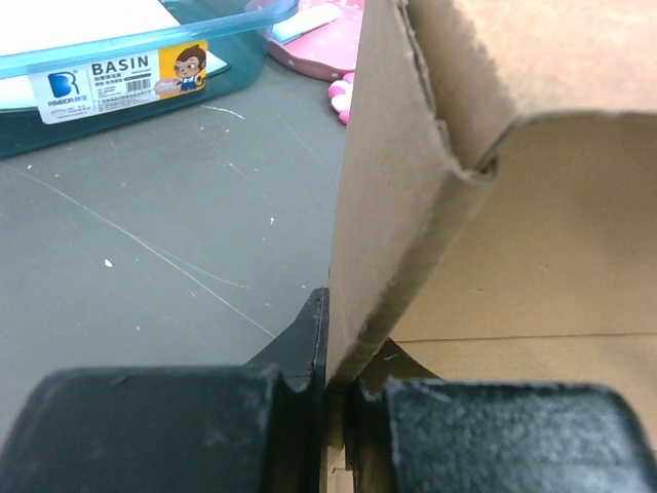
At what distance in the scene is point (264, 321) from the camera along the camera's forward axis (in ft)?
0.833

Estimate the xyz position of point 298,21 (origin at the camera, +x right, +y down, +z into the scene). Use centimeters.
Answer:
(-4.0, -25.5, 45.0)

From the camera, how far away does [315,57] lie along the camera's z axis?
0.434m

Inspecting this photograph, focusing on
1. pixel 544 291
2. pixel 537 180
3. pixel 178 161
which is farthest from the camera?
pixel 178 161

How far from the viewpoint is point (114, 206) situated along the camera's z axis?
0.925ft

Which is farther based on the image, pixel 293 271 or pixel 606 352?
pixel 293 271

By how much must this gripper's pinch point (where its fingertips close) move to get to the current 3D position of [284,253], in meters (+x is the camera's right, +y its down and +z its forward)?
(-0.036, -0.015, 0.138)

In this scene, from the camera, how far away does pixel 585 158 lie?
0.446ft

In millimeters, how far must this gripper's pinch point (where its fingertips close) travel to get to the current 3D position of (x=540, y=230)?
86

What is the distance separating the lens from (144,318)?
24.0 cm

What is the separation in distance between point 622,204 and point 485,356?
10.1 cm

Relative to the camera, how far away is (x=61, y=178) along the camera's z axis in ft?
0.942

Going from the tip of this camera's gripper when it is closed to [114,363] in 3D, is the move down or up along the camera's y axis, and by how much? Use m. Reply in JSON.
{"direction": "down", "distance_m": 0.045}

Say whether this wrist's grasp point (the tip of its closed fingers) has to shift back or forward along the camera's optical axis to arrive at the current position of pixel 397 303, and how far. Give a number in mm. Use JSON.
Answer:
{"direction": "back", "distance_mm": 88}

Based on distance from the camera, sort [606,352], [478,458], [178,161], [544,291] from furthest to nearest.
[178,161]
[606,352]
[544,291]
[478,458]

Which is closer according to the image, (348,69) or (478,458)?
(478,458)

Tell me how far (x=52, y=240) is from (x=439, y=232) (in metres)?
0.286

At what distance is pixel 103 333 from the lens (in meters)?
0.230

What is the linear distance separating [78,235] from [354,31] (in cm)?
39.1

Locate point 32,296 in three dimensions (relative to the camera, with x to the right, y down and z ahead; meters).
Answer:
(-0.178, 0.029, 0.234)

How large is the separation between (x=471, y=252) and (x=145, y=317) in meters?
0.191

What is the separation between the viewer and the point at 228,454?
3.0cm

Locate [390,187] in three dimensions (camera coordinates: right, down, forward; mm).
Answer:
(9, -10, 66)

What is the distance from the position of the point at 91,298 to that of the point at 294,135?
0.213 m

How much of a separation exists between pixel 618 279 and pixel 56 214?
1.091 feet

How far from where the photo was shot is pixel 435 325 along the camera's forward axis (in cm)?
20.0

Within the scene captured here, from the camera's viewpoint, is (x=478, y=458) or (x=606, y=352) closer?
(x=478, y=458)
